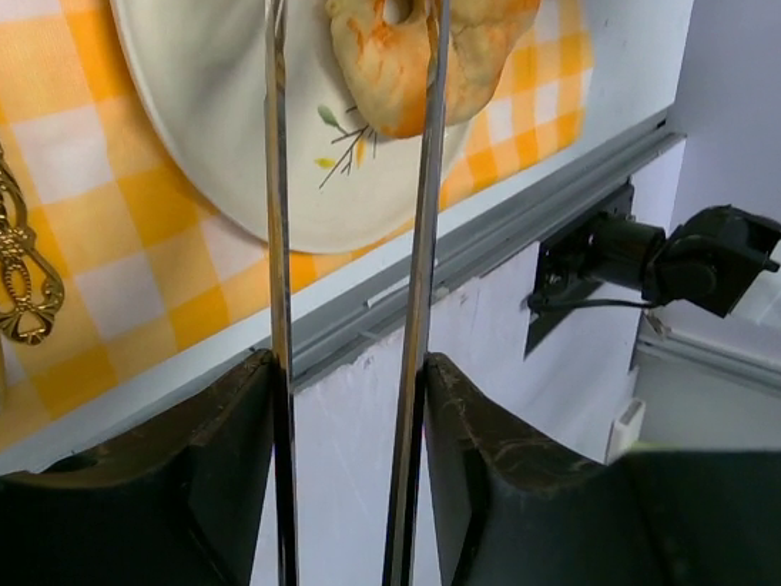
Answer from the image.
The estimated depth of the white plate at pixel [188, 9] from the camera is 187 mm.
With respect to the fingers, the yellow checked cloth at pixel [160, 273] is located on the left.
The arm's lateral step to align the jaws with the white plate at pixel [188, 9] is 56 mm left.
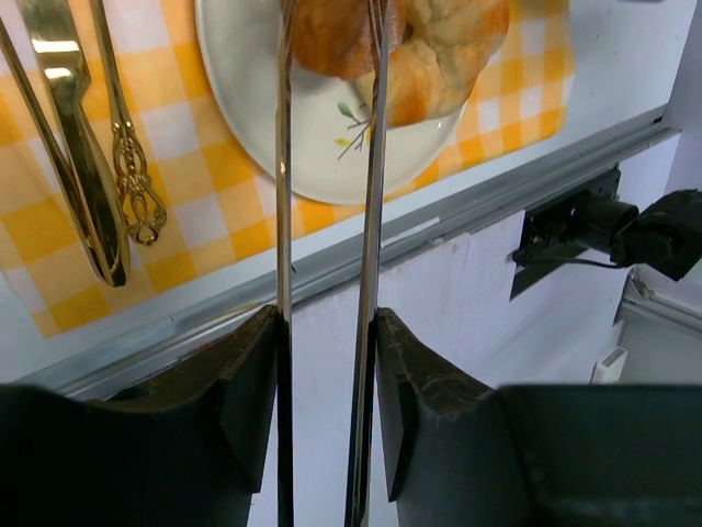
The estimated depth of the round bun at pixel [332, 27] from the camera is 207 mm.
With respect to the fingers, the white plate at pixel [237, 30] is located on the left.
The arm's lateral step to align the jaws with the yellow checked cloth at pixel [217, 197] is 69 mm left.
